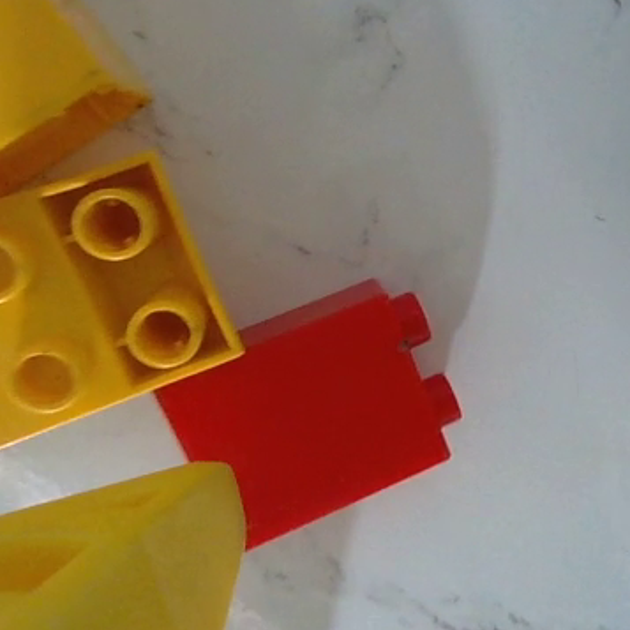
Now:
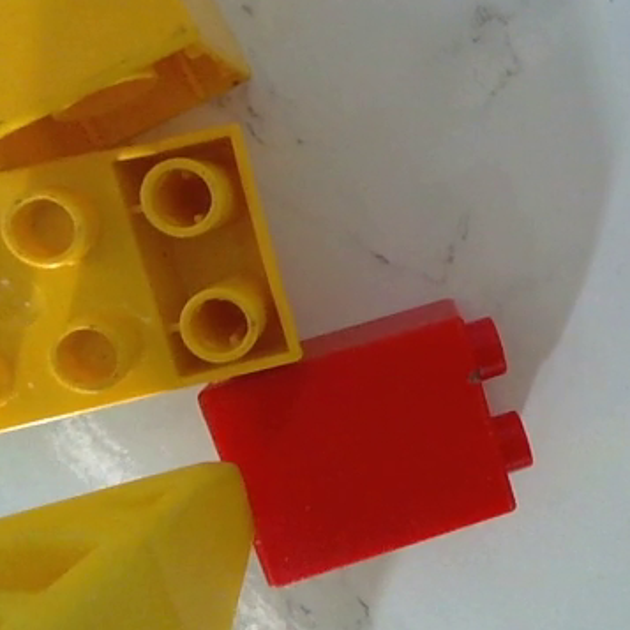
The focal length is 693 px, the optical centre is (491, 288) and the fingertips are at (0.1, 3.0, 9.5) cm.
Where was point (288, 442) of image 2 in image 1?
[243, 428]
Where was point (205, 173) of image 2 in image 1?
[131, 199]
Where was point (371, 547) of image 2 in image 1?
[326, 507]
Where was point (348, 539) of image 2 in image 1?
[304, 502]
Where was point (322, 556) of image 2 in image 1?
[282, 520]
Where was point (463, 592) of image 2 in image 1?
[419, 535]
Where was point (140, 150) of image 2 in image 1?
[64, 185]
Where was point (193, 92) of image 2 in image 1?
[101, 121]
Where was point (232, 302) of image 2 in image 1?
[172, 312]
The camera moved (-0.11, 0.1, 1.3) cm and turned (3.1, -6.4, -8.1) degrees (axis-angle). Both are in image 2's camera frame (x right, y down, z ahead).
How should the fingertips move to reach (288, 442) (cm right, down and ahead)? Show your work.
In image 1: (243, 428)
Lens distortion: small
With the camera's turn undone = (243, 428) rotated by (-3.1, 6.4, 8.1) degrees = (306, 432)
Disparity in x = 306 - 288 = 18 px
Pixels from centre = 306 - 491 = -185 px
Depth = (focal length × move right - pixels from centre × move ahead) / disparity = (693 × (-0.11) - (-185) × 1.3) / 18 = (-76.23 - (-240.5)) / 18 = 164.27 / 18 = 9.1 cm
Right of the camera = (x - centre x) × depth / focal length = (288 - 491) × 9.1 / 693 = -2.7 cm
Down from the camera = (y - centre y) × depth / focal length = (442 - 288) × 9.1 / 693 = 2.0 cm
From the fingertips = (right, down, depth) - fingertips = (-2.7, 2.0, 9.1) - (0.1, 3.0, 9.5) = (-2.8, -1.0, -0.4) cm
Would the fingertips close on that exact spot? maybe
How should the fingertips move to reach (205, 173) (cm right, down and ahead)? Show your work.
In image 1: (131, 199)
Lens distortion: small
With the camera's turn undone = (131, 199) rotated by (-3.1, 6.4, 8.1) degrees = (239, 198)
Disparity in x = 239 - 205 = 34 px
Pixels from centre = 239 - 491 = -252 px
Depth = (focal length × move right - pixels from centre × move ahead) / disparity = (693 × (-0.11) - (-252) × 1.3) / 34 = (-76.23 - (-327.6)) / 34 = 251.37 / 34 = 7.4 cm
Right of the camera = (x - centre x) × depth / focal length = (205 - 491) × 7.4 / 693 = -3.1 cm
Down from the camera = (y - centre y) × depth / focal length = (173 - 288) × 7.4 / 693 = -1.2 cm
From the fingertips = (right, down, depth) - fingertips = (-3.1, -1.2, 7.4) - (0.1, 3.0, 9.5) = (-3.2, -4.2, -2.1) cm
Would the fingertips close on that exact spot? no
